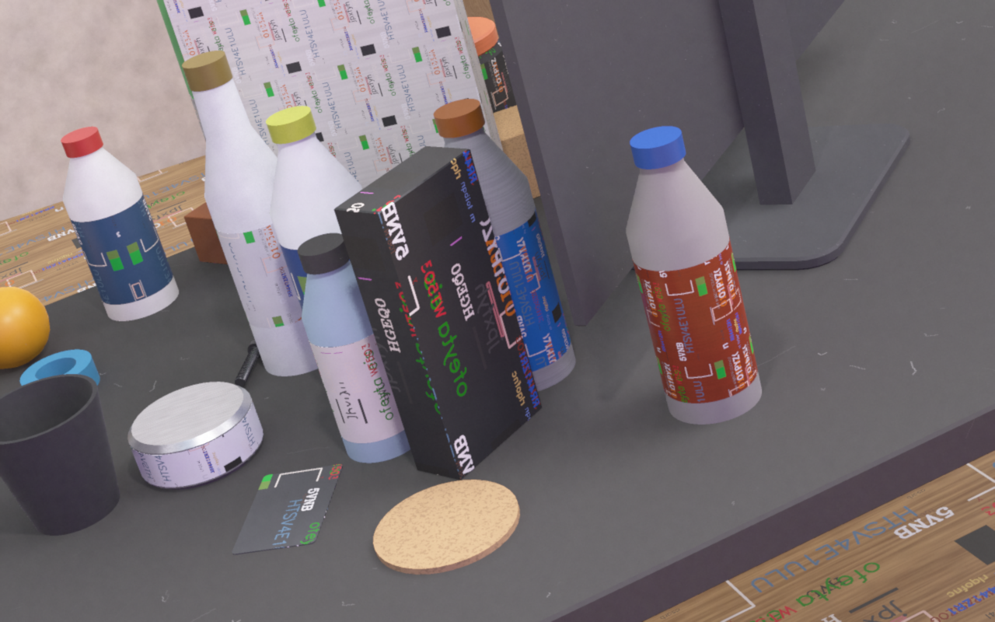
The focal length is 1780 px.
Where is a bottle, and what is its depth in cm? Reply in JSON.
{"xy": [689, 285], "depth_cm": 102.8}
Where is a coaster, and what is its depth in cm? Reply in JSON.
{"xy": [446, 526], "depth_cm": 103.5}
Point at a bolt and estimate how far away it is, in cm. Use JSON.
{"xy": [248, 364], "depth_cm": 128.1}
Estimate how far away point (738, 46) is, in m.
1.24
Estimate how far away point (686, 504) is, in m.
1.00
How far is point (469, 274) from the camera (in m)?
1.07
